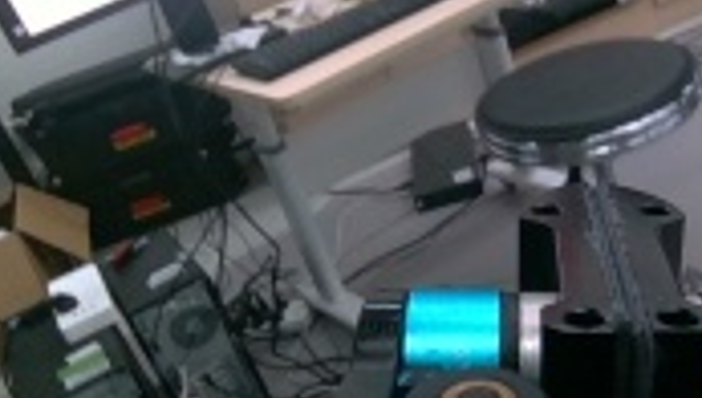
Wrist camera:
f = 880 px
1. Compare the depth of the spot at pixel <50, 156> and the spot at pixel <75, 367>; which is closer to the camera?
The spot at pixel <75, 367> is nearer the lens.
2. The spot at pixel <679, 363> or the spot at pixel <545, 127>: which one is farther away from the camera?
It would be the spot at pixel <545, 127>.
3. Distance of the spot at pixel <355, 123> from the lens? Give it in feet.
The camera is 6.3 feet from the spot at pixel <355, 123>.
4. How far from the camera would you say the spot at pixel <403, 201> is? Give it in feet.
About 7.8 feet from the camera.
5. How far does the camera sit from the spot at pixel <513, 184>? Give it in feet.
Estimated at 7.3 feet.
